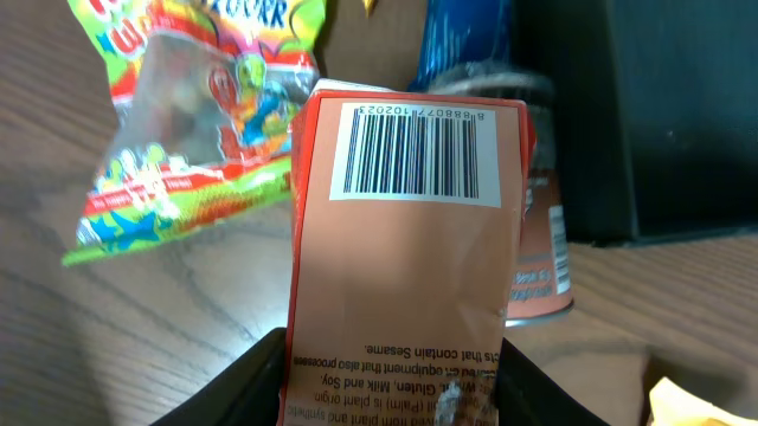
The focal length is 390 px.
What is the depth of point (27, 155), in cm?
20.9
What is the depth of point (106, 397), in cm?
21.0
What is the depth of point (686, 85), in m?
0.223
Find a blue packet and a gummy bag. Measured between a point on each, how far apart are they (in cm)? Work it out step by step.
Blue packet: at (467, 31), depth ≈ 16.7 cm
Gummy bag: at (209, 58), depth ≈ 18.5 cm
Difference in the image plane ≈ 12.1 cm
Depth difference = 18.5 − 16.7 = 1.8 cm
Straight-line distance = √(difference in the image plane² + depth difference²) = √(12.1² + 1.8²) = 12.2 cm
